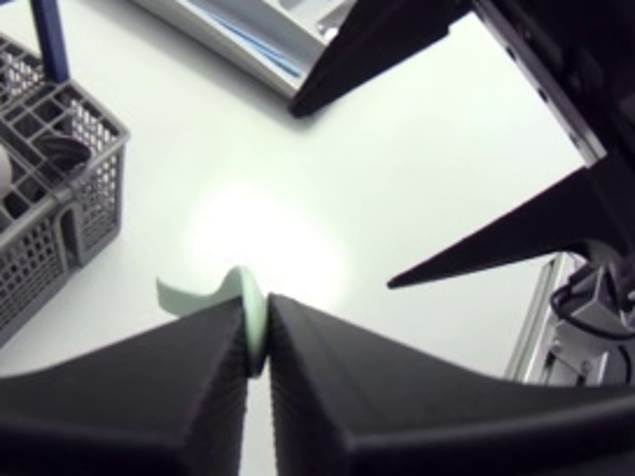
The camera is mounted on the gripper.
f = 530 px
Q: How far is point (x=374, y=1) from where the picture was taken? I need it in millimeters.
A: 180 mm
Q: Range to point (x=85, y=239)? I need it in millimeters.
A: 346 mm
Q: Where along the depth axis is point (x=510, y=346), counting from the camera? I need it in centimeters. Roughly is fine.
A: 47 cm
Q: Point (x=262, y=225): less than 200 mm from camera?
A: Nope
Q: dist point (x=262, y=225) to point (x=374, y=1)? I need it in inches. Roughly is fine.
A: 11 in
